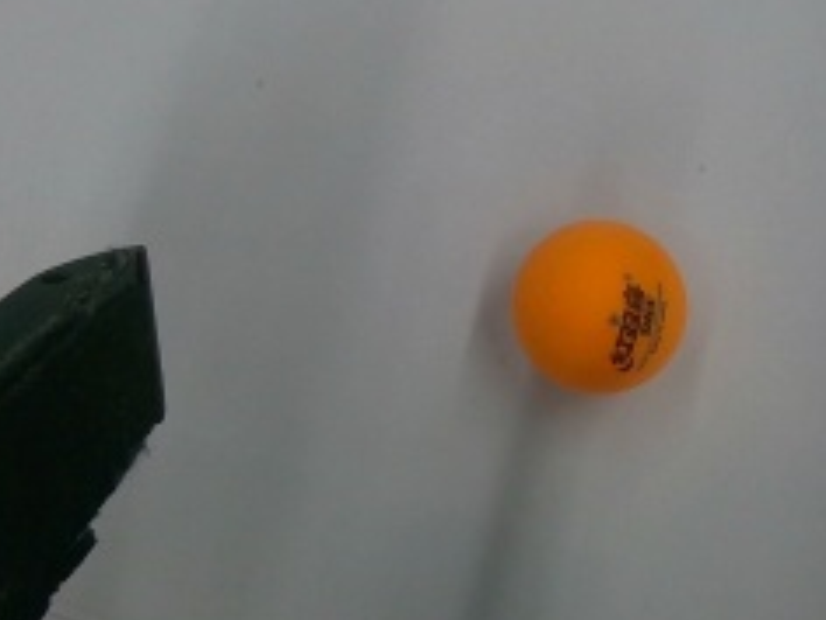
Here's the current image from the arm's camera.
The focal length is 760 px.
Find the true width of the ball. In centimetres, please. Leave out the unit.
3.9
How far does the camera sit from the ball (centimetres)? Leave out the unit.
16.1
